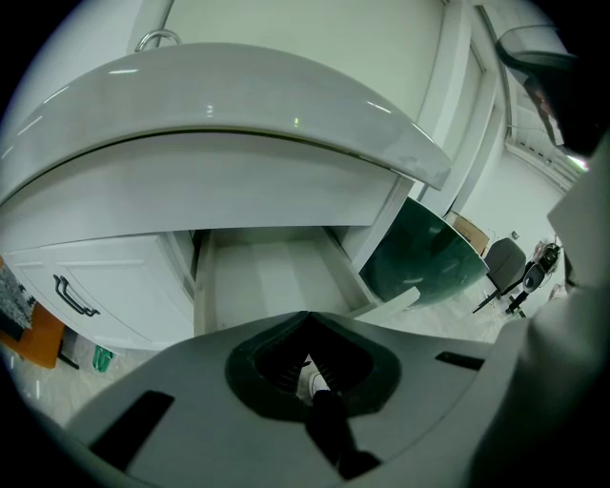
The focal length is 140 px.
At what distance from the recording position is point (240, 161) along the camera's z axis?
103mm

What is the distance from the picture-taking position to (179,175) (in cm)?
8.8

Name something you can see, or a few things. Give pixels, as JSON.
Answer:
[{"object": "dark handle", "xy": [74, 297]}, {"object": "cabinet door", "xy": [96, 286]}]

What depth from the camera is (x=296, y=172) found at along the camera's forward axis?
130 millimetres

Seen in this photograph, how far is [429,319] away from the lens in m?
0.895

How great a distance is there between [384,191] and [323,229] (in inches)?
6.71

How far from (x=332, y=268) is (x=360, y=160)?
22.2 centimetres

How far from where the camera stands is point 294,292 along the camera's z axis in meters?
0.261

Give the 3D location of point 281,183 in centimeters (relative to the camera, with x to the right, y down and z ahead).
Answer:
(-2.3, -5.6, 13.2)

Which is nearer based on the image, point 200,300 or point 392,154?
point 392,154

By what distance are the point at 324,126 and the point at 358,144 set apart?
0.035 metres

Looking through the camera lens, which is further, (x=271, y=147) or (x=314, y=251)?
(x=314, y=251)

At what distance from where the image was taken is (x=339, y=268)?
0.286m

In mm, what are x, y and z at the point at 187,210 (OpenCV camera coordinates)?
(-110, -30, 110)

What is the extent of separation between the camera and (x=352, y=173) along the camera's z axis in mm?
150

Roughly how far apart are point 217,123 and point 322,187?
0.371ft

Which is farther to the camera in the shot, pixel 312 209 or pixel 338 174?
pixel 312 209

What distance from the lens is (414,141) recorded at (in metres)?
0.108
